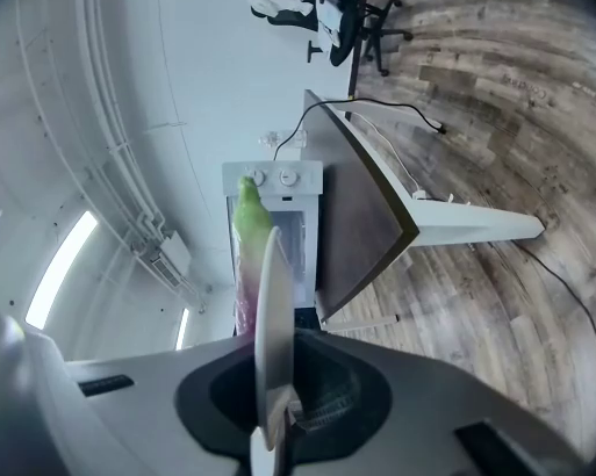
Along the camera's viewing axis, the surface at x=265, y=300 is 0.088 m out.
The picture puts the surface at x=206, y=175 at a depth of 2.292 m.
The surface at x=198, y=165 has a depth from the camera of 2.148 m.
Of the surface at x=188, y=103 and the surface at x=395, y=137, the shallower in depth is the surface at x=395, y=137.
The camera's distance to the surface at x=346, y=374 comes out to 0.063 m.
The surface at x=435, y=339 and the surface at x=395, y=137 sit about 1.400 m from each other.
The depth of the surface at x=435, y=339 is 0.804 m.
